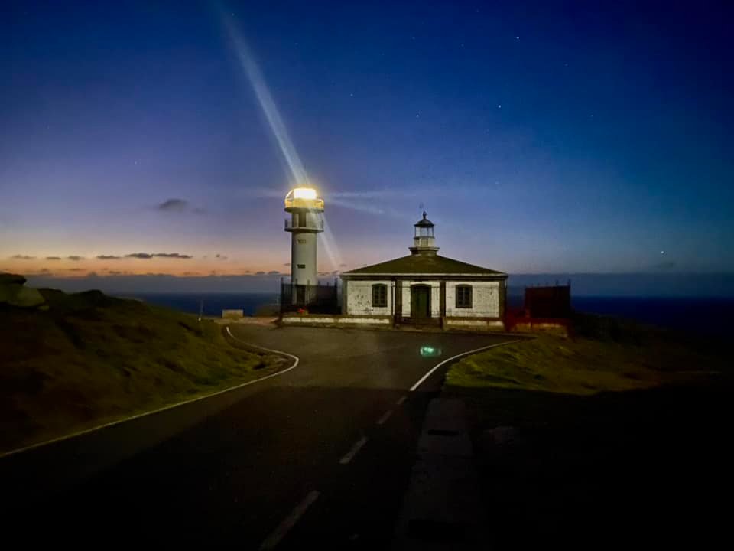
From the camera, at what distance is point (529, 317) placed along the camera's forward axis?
32.8 m

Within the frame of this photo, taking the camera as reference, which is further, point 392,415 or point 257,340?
point 257,340

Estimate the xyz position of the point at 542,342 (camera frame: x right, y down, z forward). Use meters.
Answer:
(9.00, 3.43, 26.52)

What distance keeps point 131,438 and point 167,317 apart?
16226mm

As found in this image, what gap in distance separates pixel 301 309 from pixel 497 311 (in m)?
14.2

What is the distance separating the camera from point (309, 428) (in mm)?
9852

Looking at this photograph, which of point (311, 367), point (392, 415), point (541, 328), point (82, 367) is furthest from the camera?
point (541, 328)

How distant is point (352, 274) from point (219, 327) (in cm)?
1041

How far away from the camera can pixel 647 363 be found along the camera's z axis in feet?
88.1

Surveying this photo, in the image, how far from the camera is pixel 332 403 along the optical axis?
479 inches

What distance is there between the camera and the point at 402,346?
24344 mm

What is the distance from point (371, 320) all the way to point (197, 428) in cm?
2377

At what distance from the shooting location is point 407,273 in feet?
113

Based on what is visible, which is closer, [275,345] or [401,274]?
[275,345]

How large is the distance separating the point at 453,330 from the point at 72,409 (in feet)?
74.4

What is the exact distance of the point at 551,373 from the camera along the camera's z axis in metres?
19.7

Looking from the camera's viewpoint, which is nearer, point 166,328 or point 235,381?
point 235,381

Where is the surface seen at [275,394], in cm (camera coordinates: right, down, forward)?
(-233, 304, 1320)

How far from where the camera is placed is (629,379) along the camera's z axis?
2055cm

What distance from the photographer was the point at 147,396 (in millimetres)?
14805

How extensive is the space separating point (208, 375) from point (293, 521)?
13.3 metres

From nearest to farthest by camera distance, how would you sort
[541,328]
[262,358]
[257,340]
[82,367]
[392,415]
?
[392,415], [82,367], [262,358], [257,340], [541,328]

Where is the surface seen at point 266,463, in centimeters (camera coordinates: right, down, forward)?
(-150, 280, 771)
